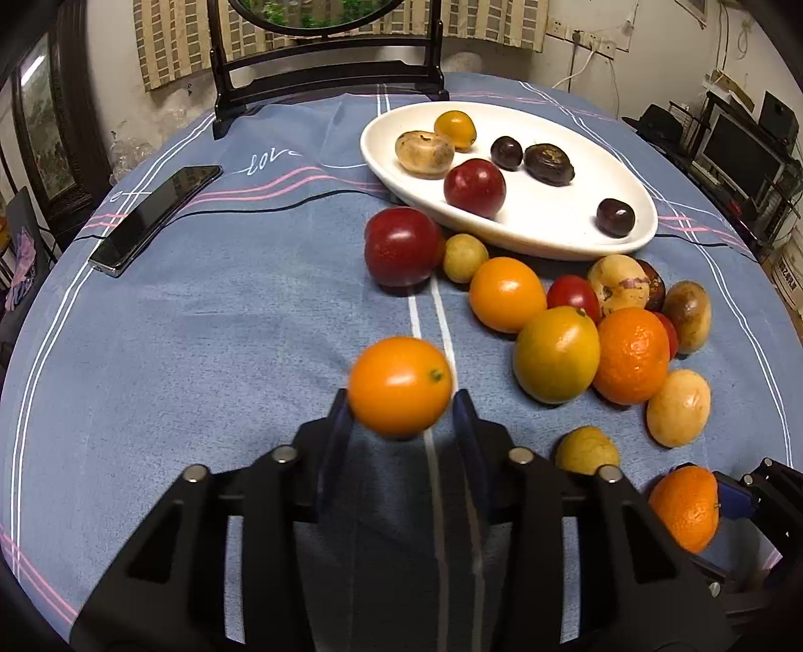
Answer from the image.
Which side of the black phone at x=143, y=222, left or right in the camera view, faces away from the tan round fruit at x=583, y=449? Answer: left
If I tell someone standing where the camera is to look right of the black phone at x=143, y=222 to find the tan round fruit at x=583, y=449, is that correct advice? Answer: yes
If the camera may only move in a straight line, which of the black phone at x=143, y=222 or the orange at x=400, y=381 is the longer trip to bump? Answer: the black phone
